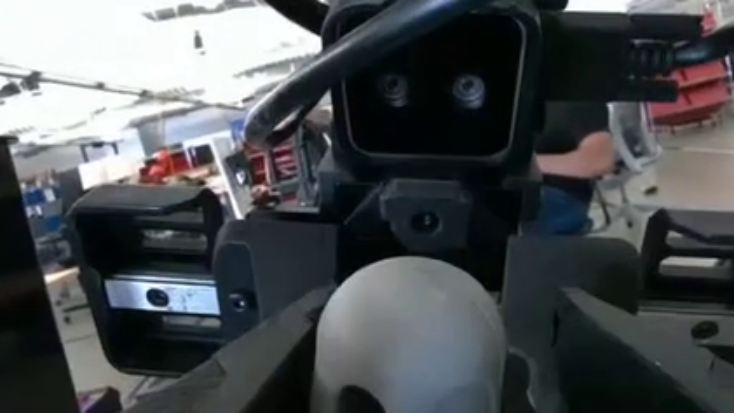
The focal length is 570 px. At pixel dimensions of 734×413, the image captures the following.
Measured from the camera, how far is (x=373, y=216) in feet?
0.470

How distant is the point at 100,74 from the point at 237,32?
4.340 ft

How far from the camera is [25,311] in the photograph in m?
0.254

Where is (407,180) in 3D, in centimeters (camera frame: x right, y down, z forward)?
(1.0, -0.7, 14.4)

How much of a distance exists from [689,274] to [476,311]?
84mm

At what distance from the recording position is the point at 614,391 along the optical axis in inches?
3.13

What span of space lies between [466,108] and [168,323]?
0.104 meters

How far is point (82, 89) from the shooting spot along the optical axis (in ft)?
17.271

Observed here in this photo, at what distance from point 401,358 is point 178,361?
11.3cm

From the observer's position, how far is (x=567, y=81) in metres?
0.139

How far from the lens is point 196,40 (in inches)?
217.09

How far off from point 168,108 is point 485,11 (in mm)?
5838

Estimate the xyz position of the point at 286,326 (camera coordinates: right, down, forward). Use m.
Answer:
(-0.012, 0.018, 0.086)

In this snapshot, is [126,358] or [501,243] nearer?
[501,243]

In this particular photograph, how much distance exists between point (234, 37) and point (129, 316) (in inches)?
227.33

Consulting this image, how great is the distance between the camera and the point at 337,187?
143mm

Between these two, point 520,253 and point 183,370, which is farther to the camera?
point 183,370

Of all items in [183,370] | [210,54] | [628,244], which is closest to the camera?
[628,244]

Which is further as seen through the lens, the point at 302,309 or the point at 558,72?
the point at 558,72

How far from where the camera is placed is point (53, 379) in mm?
264

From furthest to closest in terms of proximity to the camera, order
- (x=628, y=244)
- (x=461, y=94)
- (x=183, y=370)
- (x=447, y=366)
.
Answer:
(x=183, y=370)
(x=461, y=94)
(x=628, y=244)
(x=447, y=366)

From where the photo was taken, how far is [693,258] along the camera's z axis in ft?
0.451

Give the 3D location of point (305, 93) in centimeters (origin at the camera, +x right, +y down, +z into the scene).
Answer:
(-1.3, -2.5, 12.8)
